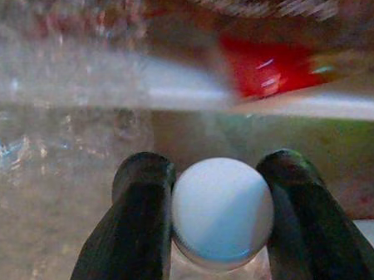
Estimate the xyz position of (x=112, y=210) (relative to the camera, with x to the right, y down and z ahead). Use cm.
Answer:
(-1.6, 1.5, 7.3)

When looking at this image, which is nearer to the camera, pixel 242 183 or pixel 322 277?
pixel 322 277

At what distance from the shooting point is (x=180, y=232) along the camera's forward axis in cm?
7.8

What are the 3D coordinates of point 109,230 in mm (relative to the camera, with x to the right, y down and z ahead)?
(-15, 18, 65)

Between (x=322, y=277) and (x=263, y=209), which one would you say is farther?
(x=263, y=209)

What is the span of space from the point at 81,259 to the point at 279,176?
0.049 metres

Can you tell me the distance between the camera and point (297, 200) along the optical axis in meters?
0.072

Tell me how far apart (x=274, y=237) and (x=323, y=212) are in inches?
0.74

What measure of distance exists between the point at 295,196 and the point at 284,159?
0.019 metres

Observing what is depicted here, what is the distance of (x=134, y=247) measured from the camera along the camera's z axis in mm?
61

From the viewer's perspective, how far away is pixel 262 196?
82 mm

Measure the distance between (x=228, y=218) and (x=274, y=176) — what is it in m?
0.017

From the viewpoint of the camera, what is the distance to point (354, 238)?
0.205ft

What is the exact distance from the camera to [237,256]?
0.075 meters

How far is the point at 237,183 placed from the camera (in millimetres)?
84

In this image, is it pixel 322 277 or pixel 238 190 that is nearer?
pixel 322 277

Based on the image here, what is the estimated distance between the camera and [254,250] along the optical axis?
0.251 ft

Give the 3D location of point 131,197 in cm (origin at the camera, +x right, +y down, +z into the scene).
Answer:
(-1.2, 1.3, 7.4)

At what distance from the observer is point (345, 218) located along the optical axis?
67mm
